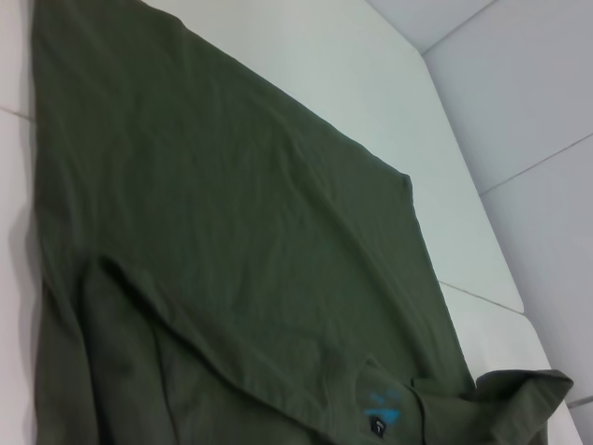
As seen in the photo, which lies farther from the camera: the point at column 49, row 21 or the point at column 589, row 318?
the point at column 589, row 318
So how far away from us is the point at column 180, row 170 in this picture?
0.416 meters
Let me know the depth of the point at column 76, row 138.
0.355 meters
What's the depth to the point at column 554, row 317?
0.902 meters
